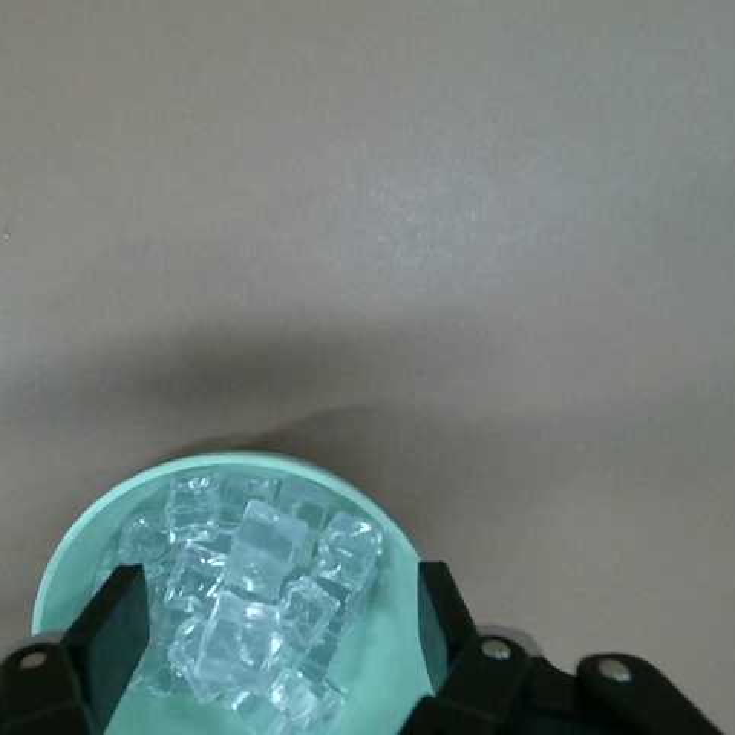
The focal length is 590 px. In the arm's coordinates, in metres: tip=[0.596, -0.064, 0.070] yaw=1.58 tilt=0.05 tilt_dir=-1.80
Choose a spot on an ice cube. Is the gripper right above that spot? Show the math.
Ice cube: pixel (192, 582)
Going straight down, the gripper lands at: (295, 521)
Error right in the picture ≈ -0.038 m
Error up in the picture ≈ -0.025 m
Picture right, in the arm's axes = (cos(yaw), sin(yaw)) = (cos(1.58), sin(1.58)) = (-0.009, 1.000)
Picture up, in the arm's axes = (-sin(yaw), cos(yaw)) = (-1.000, -0.009)
Move = error right * picture right + error up * picture up = -0.038 * (-0.009, 1.000) + (-0.025) * (-1.000, -0.009) = (0.025, -0.038) m
Target = tip + move = (0.596, -0.064) + (0.025, -0.038) = (0.621, -0.102) m
Distance to move = sqrt(0.025^2 + (-0.038)^2) = 0.045 m
Lined up (within 0.02 m)? 0.045 >= 0.02, so no
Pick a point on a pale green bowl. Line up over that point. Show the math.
Pale green bowl: pixel (380, 669)
Going straight down, the gripper lands at: (295, 521)
Error right in the picture ≈ 0.031 m
Error up in the picture ≈ -0.054 m
Picture right, in the arm's axes = (cos(yaw), sin(yaw)) = (cos(1.58), sin(1.58)) = (-0.009, 1.000)
Picture up, in the arm's axes = (-sin(yaw), cos(yaw)) = (-1.000, -0.009)
Move = error right * picture right + error up * picture up = 0.031 * (-0.009, 1.000) + (-0.054) * (-1.000, -0.009) = (0.054, 0.031) m
Target = tip + move = (0.596, -0.064) + (0.054, 0.031) = (0.650, -0.033) m
Distance to move = sqrt(0.054^2 + 0.031^2) = 0.062 m
Lined up to begin with (within 0.02 m)? 0.062 >= 0.02, so no
